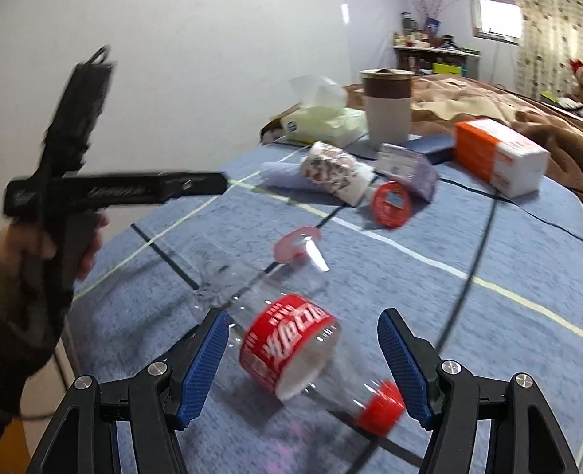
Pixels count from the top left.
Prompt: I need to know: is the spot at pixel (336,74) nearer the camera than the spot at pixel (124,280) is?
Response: no

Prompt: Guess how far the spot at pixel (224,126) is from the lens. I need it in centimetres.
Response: 131.4cm

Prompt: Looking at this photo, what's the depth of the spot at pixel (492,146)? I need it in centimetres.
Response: 27.6cm

